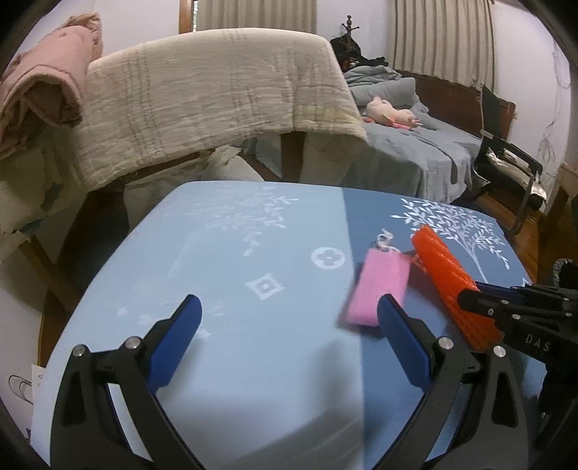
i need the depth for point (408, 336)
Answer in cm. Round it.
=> about 8cm
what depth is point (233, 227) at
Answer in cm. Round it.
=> about 25cm
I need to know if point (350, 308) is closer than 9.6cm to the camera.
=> nope
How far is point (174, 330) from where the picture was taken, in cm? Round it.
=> about 8cm
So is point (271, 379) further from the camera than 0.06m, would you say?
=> yep
